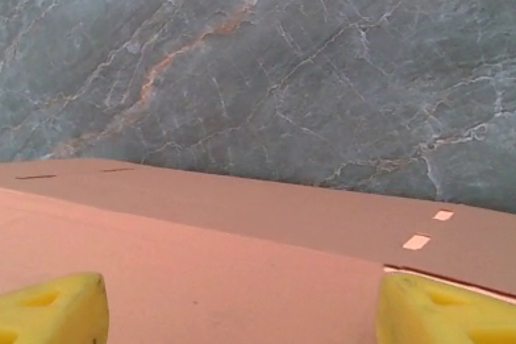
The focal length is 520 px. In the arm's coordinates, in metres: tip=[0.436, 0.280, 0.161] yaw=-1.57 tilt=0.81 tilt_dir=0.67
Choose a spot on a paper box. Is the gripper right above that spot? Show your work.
Paper box: pixel (241, 281)
Going straight down, the gripper lands at: (294, 278)
Offset right in the picture: about -0.012 m
Offset up in the picture: about -0.002 m
Picture right, in the arm's axes = (cos(yaw), sin(yaw)) = (cos(-1.57), sin(-1.57)) = (0.001, -1.000)
Picture up, in the arm's axes = (-sin(yaw), cos(yaw)) = (1.000, 0.001)
Move = offset right * picture right + offset up * picture up = -0.012 * (0.001, -1.000) + (-0.002) * (1.000, 0.001) = (-0.002, 0.012) m
New position = tip + move = (0.436, 0.280) + (-0.002, 0.012) = (0.434, 0.292) m
Length of the move = sqrt((-0.002)^2 + 0.012^2) = 0.012 m
Lined up (within 0.02 m)? 0.012 < 0.02, so yes
